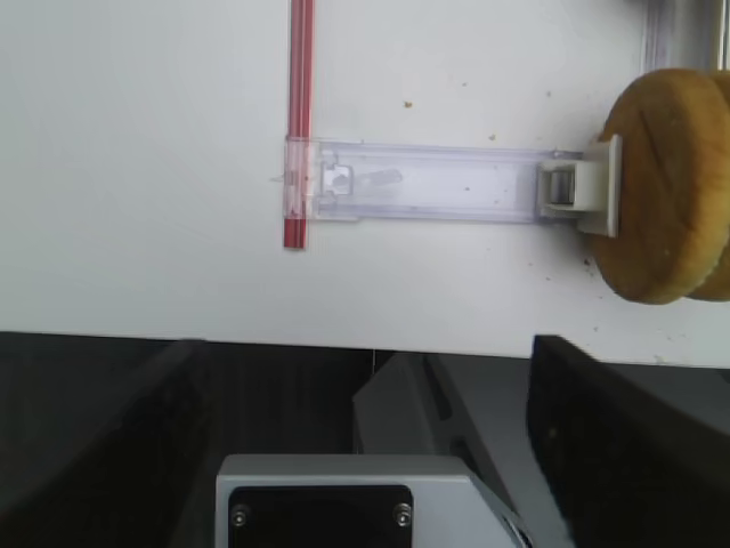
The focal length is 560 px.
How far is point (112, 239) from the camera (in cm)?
27.1
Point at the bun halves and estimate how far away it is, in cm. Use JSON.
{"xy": [666, 188], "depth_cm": 19.4}
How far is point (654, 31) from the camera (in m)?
0.265
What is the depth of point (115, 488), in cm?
7.9
